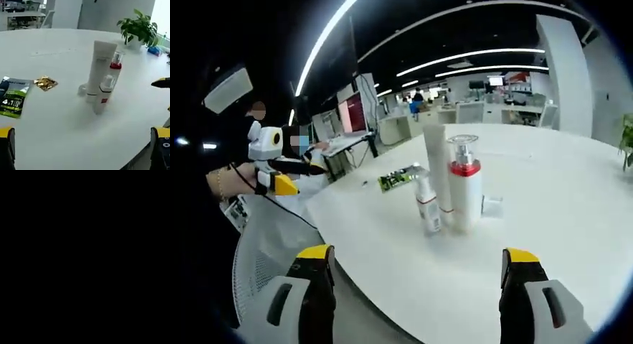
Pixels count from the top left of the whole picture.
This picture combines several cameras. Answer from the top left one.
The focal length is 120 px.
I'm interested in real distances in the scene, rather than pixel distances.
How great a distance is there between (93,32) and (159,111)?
44.32 inches

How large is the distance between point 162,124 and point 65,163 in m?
0.33

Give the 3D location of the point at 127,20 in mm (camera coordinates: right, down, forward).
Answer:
(382, -556, 922)

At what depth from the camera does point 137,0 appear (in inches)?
81.27

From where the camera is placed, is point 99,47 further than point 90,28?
No

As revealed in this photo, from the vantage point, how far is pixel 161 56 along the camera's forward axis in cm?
111.0

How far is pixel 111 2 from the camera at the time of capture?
2.60 m

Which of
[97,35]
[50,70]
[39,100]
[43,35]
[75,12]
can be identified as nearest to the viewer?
[39,100]

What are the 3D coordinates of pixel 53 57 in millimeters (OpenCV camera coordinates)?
(-157, -132, 578)

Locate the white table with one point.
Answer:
[57, 132]

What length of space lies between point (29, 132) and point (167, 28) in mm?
2626

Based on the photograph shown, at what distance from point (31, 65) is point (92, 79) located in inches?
11.80

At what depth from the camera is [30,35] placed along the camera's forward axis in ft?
2.71

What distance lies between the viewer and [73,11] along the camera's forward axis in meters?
2.71

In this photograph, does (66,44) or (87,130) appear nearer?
(87,130)

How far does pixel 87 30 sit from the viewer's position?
124.9cm

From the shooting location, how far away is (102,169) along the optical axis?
21.4 cm

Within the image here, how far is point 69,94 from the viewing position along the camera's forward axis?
39.1cm
